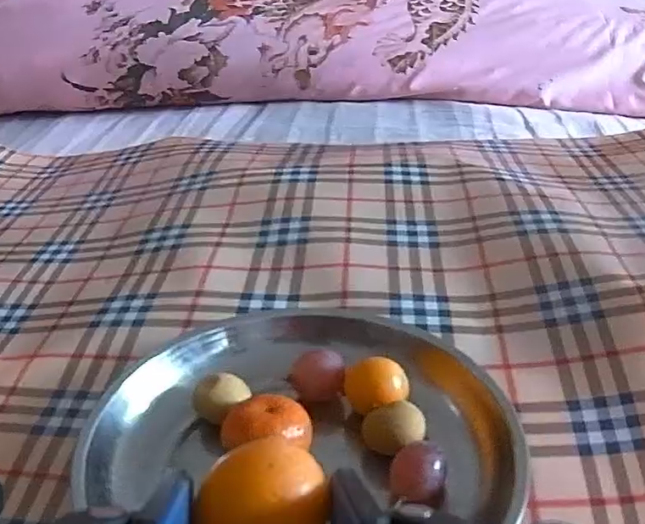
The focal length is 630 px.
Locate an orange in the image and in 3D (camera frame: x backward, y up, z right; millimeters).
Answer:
(261, 519), at (-121, -52, -12)

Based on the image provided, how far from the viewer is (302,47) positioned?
0.842m

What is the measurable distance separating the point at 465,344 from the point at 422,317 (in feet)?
0.116

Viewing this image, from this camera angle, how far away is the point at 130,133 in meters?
0.815

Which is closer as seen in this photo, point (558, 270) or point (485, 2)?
point (558, 270)

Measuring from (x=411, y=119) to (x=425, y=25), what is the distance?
7.03 inches

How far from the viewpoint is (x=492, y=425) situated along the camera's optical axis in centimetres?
29.9

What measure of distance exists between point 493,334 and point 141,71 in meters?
0.663

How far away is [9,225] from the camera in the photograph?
578mm

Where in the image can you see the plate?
(488, 420)

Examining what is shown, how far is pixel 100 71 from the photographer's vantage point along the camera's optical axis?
84.5 centimetres

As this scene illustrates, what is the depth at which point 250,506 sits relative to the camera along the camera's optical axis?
122mm

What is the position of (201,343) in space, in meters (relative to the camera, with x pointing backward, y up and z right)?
(-0.357, -0.047, -0.069)

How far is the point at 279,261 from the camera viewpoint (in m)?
0.467

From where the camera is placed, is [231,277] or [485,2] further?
[485,2]

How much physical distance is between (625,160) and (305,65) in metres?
0.442

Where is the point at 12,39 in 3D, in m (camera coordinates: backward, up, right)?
(-0.843, 0.354, -0.461)

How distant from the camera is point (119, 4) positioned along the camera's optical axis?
0.851 meters
